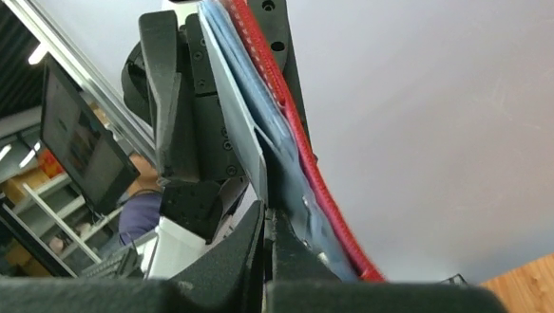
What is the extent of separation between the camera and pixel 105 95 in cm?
71.3

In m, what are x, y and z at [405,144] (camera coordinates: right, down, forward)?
(0.201, -0.019, 0.637)

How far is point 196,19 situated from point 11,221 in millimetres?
4468

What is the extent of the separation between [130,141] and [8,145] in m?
4.162

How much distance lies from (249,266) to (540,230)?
2.268ft

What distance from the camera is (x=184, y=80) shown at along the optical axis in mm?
218

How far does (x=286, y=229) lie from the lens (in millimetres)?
115

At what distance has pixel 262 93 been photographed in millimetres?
134

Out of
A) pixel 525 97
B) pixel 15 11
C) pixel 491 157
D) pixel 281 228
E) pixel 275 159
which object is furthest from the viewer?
pixel 15 11

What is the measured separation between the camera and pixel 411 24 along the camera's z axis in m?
0.570

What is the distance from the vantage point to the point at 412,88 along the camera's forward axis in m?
0.602

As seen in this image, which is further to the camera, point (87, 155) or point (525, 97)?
point (87, 155)

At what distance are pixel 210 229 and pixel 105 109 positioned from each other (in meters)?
0.461

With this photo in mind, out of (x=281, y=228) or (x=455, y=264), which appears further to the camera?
(x=455, y=264)

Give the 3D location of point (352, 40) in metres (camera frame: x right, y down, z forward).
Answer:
(0.110, -0.171, 0.599)

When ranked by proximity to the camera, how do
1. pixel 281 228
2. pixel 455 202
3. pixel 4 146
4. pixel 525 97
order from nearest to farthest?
1. pixel 281 228
2. pixel 525 97
3. pixel 455 202
4. pixel 4 146

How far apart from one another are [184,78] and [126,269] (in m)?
0.502

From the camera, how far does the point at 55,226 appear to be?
12.934 feet

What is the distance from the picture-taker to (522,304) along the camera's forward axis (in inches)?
22.19

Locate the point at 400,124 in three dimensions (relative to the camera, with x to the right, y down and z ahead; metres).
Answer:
(0.191, -0.049, 0.627)

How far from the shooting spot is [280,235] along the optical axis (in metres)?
0.107

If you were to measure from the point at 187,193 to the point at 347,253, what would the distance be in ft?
0.815

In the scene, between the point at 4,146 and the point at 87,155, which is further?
the point at 4,146
